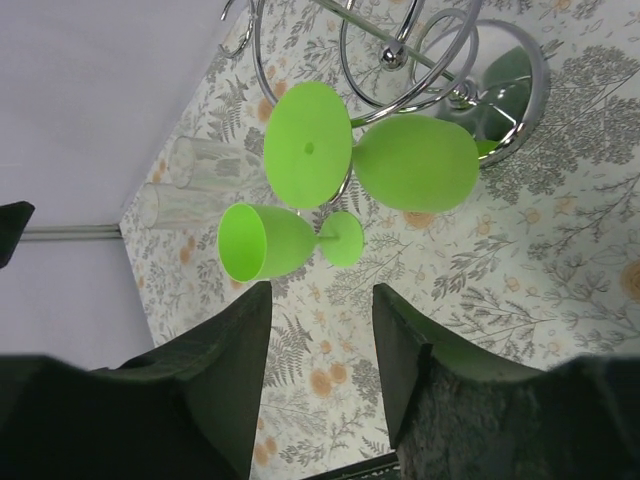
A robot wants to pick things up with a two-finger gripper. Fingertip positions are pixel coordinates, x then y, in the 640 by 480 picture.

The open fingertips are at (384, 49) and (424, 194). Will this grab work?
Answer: No

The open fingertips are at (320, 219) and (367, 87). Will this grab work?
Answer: Yes

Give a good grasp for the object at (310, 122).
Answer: [[320, 219], [349, 82]]

